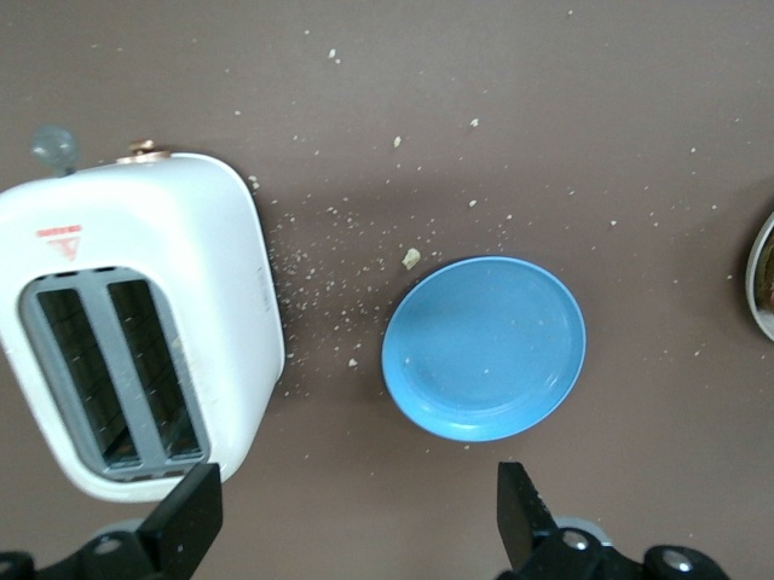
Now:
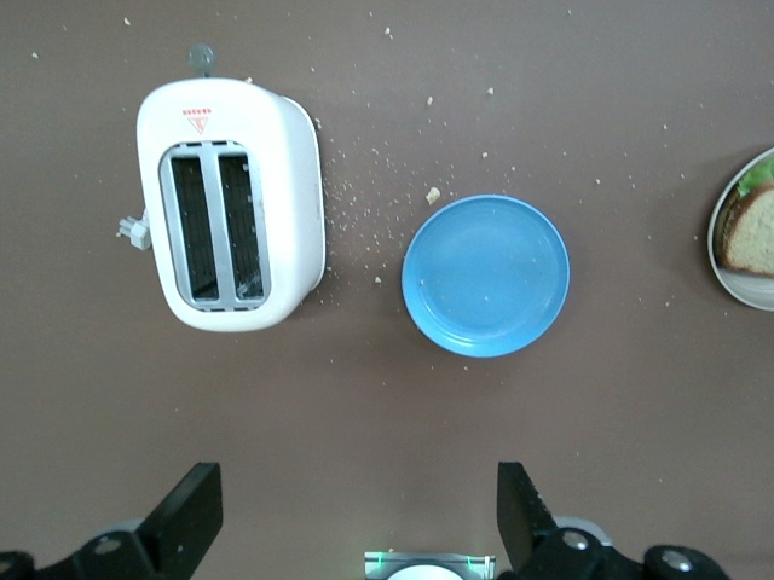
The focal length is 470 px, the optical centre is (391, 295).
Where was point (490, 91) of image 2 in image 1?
[474, 122]
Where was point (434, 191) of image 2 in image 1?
[413, 253]
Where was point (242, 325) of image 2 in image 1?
hidden
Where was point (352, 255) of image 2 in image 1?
[317, 337]
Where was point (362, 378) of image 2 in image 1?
[345, 471]
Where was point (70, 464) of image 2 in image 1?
out of view
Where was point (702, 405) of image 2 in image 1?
[736, 456]
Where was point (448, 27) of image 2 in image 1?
[412, 43]
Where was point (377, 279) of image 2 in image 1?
[352, 362]
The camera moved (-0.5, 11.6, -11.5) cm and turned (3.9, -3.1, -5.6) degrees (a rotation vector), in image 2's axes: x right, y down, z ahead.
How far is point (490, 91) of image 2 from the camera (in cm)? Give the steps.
Match in image 1: (474, 122)
Lens distortion: small
With the camera's turn undone = (474, 122) rotated by (-3.9, 3.1, 5.6) degrees = (513, 166)
Shift in y = 166 − 91 = 75 px
Pixels from centre = 166 − 295 = -129 px
Depth = (focal length × move down − pixels from centre × move ahead) / shift = (470 × 11.6 − (-129) × (-11.5)) / 75 = (5452 − 1483.5) / 75 = 3968.5 / 75 = 52.9 cm
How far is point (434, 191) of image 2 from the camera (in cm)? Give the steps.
Match in image 1: (413, 253)
Lens distortion: small
With the camera's turn undone = (413, 253) rotated by (-3.9, 3.1, 5.6) degrees = (441, 289)
Shift in y = 289 − 191 = 98 px
Pixels from centre = 289 − 295 = -6 px
Depth = (focal length × move down − pixels from centre × move ahead) / shift = (470 × 11.6 − (-6) × (-11.5)) / 98 = (5452 − 69) / 98 = 5383 / 98 = 54.9 cm
